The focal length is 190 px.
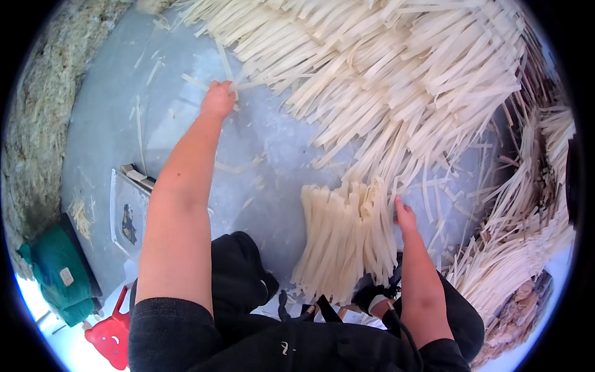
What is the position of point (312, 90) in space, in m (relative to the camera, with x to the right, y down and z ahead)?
(0.054, -0.236, 0.444)

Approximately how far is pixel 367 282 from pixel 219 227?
0.559m

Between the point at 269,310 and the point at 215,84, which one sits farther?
the point at 269,310

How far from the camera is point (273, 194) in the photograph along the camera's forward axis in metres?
0.530

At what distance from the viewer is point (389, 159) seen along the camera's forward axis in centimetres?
47.6

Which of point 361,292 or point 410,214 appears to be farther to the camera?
point 361,292

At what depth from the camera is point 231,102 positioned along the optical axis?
395 millimetres

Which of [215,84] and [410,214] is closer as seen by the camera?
[215,84]

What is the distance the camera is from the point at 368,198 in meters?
0.445

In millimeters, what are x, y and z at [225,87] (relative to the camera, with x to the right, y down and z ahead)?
(-153, -221, 385)

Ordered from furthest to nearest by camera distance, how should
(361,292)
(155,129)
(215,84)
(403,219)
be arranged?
(361,292) → (155,129) → (403,219) → (215,84)

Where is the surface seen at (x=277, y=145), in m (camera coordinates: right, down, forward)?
(-0.037, -0.100, 0.503)

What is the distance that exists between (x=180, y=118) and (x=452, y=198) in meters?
0.963

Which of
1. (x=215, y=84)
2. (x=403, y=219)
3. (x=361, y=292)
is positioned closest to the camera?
(x=215, y=84)

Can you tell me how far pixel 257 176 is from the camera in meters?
0.519

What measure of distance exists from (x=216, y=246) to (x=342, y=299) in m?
0.395

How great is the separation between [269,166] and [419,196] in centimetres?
48.2

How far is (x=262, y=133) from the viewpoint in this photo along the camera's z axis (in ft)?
1.638

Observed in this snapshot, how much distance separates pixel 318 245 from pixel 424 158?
15.51 inches

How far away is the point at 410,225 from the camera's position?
0.417 m

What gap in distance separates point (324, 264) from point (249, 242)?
0.228 metres

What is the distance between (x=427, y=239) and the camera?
1.748ft

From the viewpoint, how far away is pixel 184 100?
0.486m
